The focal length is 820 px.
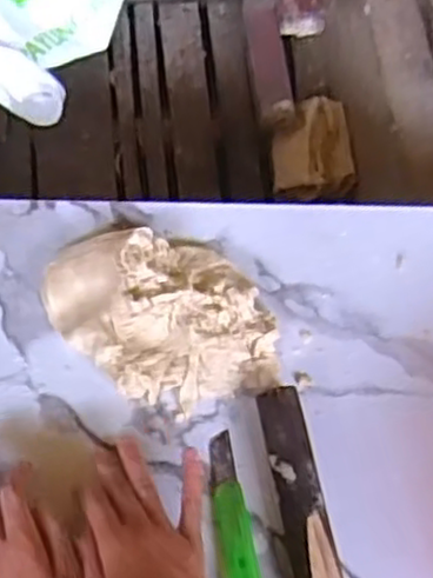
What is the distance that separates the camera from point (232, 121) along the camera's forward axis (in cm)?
129.6

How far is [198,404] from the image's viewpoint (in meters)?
0.68

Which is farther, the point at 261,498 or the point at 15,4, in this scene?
the point at 15,4

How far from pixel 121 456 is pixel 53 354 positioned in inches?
4.42

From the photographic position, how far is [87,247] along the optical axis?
2.294ft

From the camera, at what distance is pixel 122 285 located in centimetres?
67.7

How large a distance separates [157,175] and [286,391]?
0.65 meters

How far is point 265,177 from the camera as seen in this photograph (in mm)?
1260

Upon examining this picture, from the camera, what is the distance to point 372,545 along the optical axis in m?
0.66

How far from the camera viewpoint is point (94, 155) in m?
1.24

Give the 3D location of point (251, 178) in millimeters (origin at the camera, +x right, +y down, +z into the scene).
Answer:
(49, -160, 1264)

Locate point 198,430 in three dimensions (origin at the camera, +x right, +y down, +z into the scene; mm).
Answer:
(-15, 116, 671)

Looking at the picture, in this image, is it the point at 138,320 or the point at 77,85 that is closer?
the point at 138,320

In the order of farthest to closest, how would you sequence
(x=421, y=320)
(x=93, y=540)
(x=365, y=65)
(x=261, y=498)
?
(x=365, y=65)
(x=421, y=320)
(x=261, y=498)
(x=93, y=540)

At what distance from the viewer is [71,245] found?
71.0 cm

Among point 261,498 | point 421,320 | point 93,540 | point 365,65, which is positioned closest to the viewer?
point 93,540

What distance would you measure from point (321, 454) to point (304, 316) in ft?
0.41

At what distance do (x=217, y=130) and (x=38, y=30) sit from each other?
0.34 metres

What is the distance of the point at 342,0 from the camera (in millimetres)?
1303

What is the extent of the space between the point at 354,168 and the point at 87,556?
820mm

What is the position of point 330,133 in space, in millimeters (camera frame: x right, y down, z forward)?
(161, -220, 1263)

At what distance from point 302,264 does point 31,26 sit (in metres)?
0.52

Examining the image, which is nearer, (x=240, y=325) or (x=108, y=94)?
(x=240, y=325)
